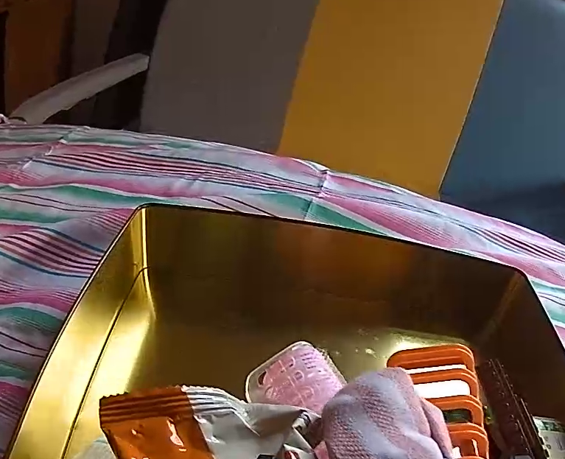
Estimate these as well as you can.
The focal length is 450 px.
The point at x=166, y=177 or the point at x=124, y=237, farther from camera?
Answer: the point at x=166, y=177
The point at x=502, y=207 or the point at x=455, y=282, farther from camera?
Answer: the point at x=502, y=207
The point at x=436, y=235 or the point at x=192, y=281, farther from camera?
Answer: the point at x=436, y=235
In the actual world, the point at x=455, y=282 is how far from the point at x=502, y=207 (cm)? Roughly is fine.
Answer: Estimated: 74 centimetres.
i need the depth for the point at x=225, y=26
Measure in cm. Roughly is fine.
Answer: It's about 98 centimetres away.
